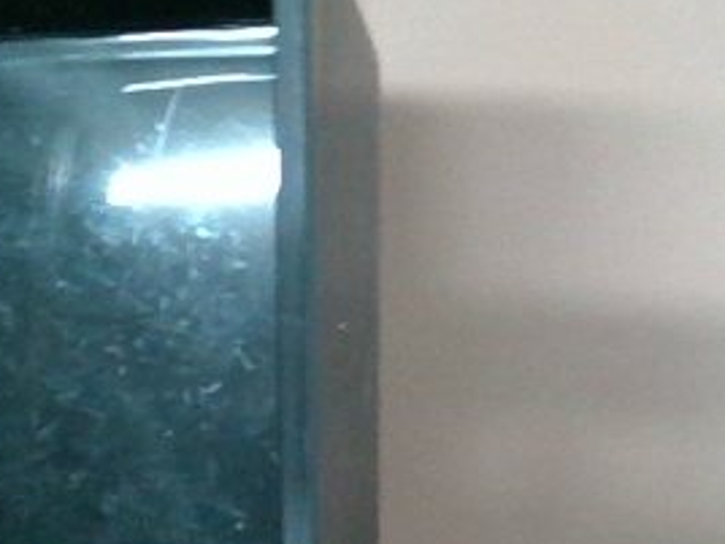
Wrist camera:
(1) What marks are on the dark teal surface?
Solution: Small pale specks and smudges
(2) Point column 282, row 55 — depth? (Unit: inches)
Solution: About 5.0 inches.
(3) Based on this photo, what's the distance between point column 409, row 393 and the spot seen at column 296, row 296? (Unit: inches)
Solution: About 7.2 inches.
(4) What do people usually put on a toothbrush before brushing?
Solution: Toothpaste
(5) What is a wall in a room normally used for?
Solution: It encloses a room and separates it from other spaces.
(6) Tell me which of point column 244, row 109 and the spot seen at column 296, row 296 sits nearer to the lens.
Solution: The spot seen at column 296, row 296.
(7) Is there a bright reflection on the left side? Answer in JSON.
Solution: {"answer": "yes"}
